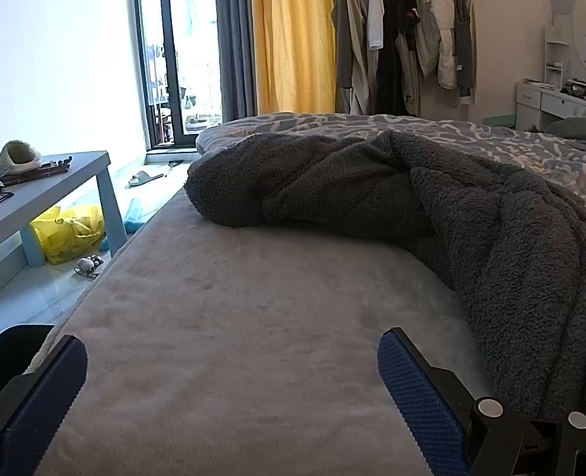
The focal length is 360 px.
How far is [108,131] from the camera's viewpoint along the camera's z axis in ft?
6.242

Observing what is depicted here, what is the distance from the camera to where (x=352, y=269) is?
1.606 feet

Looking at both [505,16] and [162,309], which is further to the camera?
[505,16]

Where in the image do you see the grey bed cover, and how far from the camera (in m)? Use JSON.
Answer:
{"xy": [261, 333], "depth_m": 0.356}

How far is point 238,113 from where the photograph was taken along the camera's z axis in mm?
2073

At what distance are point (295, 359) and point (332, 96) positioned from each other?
1.953 m

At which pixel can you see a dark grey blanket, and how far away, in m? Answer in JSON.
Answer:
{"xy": [498, 232], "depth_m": 0.368}

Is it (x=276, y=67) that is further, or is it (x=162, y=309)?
(x=276, y=67)

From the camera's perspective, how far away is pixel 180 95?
2.372 metres

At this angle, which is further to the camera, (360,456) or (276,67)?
(276,67)

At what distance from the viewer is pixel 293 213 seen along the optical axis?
53.7 centimetres

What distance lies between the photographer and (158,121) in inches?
96.71

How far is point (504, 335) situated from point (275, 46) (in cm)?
201.1

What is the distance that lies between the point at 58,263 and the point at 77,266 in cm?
13.7

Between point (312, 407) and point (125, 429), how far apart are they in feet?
0.500

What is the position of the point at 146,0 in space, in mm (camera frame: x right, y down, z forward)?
(-963, -1687, 2009)

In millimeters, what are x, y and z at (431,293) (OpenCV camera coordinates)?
(181, 71, 445)

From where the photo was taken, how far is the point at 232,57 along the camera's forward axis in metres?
1.913

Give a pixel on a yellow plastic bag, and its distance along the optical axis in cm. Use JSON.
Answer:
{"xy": [66, 232], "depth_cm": 124.0}

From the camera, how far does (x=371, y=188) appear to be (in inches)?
20.98
